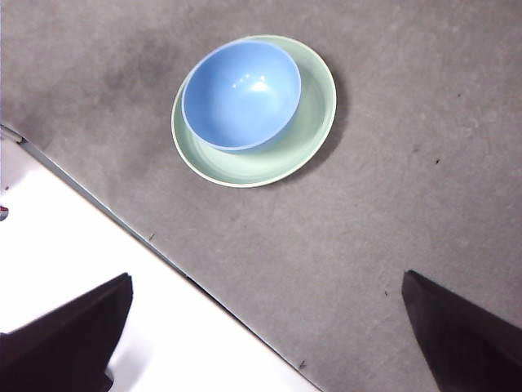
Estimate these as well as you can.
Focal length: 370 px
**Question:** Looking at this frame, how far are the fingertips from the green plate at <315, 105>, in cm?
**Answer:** The fingertips are 34.1cm from the green plate at <315, 105>.

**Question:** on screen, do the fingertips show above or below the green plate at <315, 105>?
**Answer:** In the picture, the fingertips are below the green plate at <315, 105>.

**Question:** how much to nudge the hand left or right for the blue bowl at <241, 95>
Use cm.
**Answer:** About 3.2cm to the left, I think.

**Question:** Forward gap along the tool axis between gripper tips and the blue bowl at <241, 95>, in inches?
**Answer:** The blue bowl at <241, 95> is 14.2in ahead.

